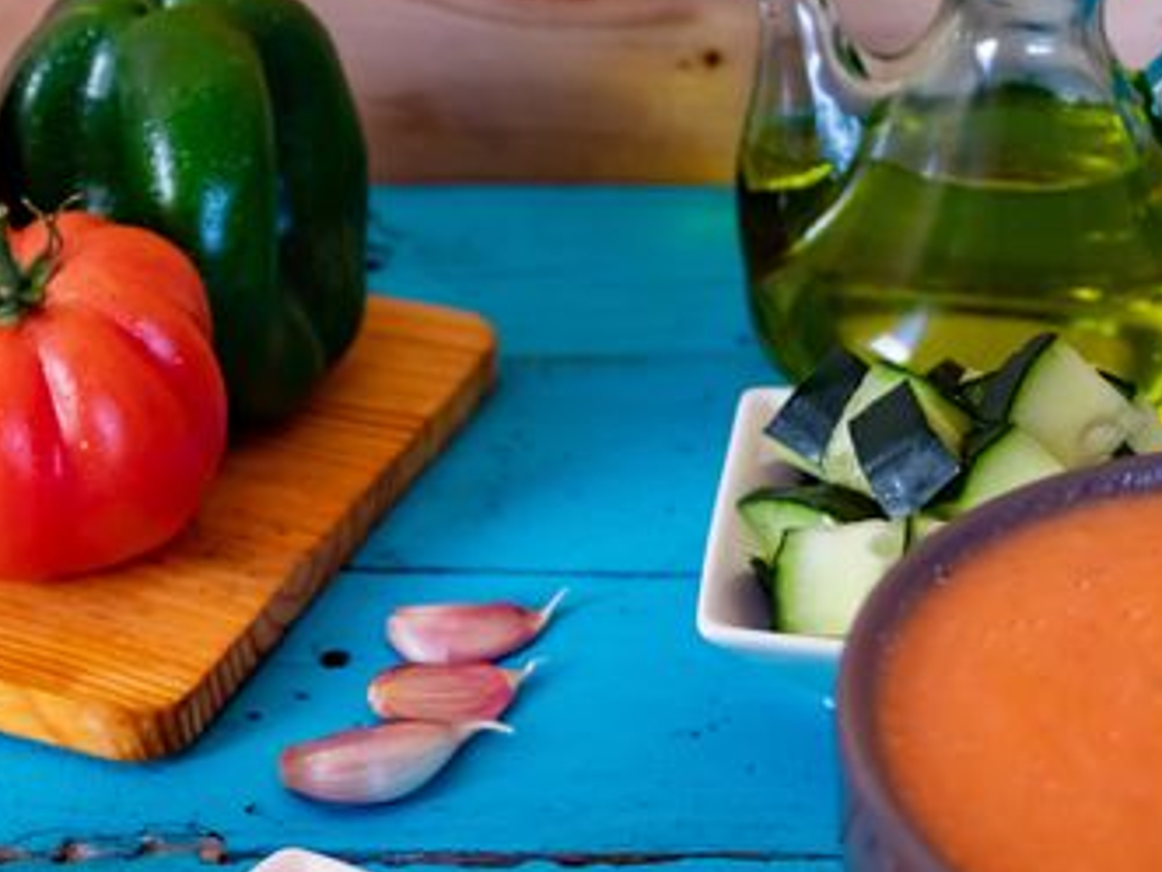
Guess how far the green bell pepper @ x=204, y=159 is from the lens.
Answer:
around 70.1cm
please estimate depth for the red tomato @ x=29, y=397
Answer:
around 65.1cm
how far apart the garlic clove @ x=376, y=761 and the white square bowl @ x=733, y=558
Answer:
around 7.3cm
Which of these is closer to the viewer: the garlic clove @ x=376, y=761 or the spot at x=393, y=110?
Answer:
the garlic clove @ x=376, y=761
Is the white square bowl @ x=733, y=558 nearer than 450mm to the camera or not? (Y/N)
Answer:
N
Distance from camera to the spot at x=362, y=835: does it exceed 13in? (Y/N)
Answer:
Y
